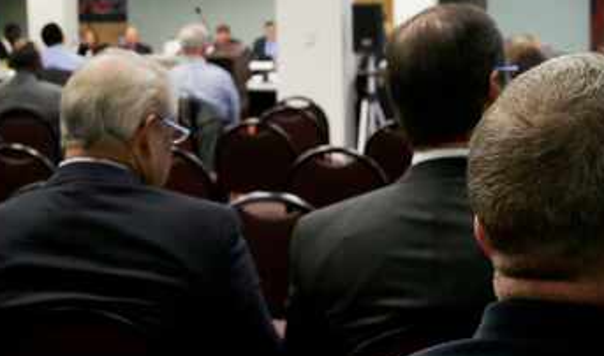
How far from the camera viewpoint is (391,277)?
212 cm

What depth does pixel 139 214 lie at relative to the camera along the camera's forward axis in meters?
2.22

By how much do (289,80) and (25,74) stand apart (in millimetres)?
2642

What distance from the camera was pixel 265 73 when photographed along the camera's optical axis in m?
13.1

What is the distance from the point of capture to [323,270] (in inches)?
85.8

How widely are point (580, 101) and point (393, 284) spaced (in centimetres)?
111

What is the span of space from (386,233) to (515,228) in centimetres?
107

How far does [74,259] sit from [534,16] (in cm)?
1894

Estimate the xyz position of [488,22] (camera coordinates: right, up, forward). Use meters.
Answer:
(0.33, 0.28, 2.31)

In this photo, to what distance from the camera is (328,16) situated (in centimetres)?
955

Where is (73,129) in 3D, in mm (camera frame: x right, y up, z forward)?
(-442, 92, 2483)

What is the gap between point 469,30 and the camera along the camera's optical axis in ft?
7.46

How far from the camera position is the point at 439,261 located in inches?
82.3

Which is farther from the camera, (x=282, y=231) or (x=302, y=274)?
(x=282, y=231)

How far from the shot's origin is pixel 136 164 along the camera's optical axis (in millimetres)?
2526

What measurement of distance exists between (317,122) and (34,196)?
4325 millimetres

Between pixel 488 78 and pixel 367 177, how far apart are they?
2.06 m

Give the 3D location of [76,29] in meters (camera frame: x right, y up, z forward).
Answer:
(-3.19, 2.09, 18.32)

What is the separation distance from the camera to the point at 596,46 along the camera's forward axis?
67.0 feet
